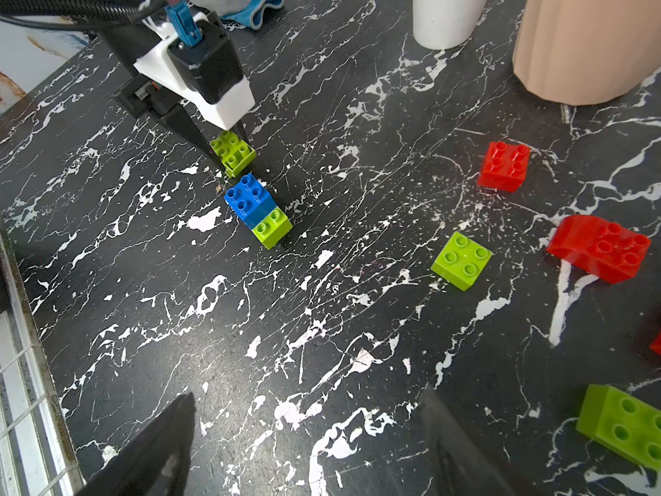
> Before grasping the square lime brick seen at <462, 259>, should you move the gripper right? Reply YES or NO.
YES
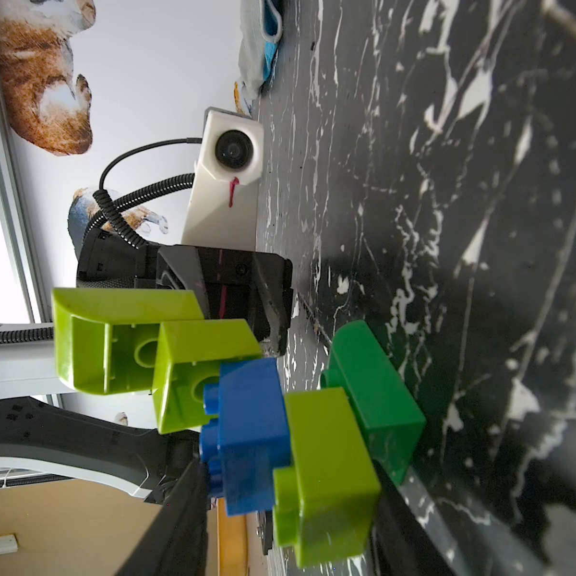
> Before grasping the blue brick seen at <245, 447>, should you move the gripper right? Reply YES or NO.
NO
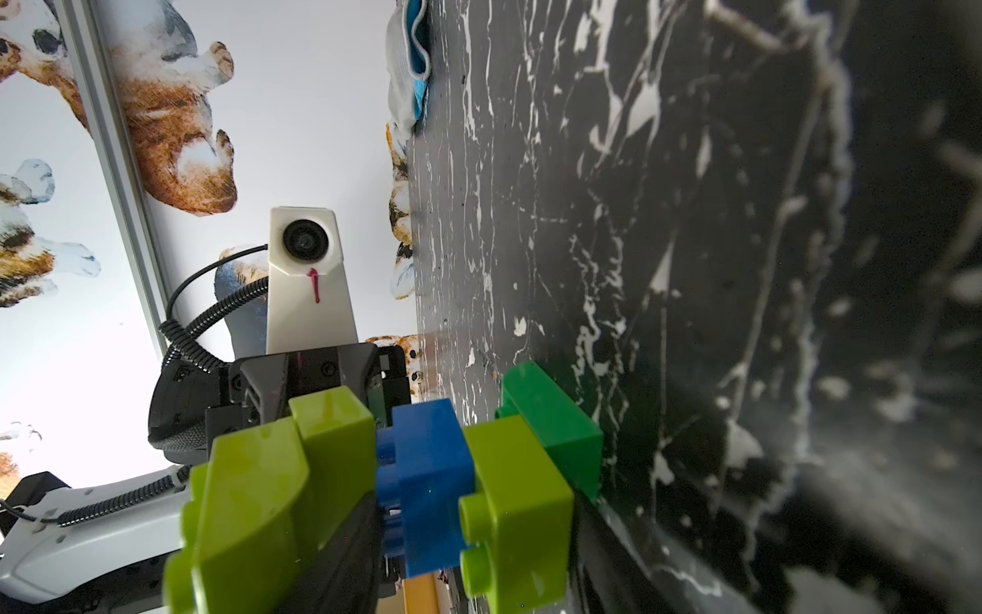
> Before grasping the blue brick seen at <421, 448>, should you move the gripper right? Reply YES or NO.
NO
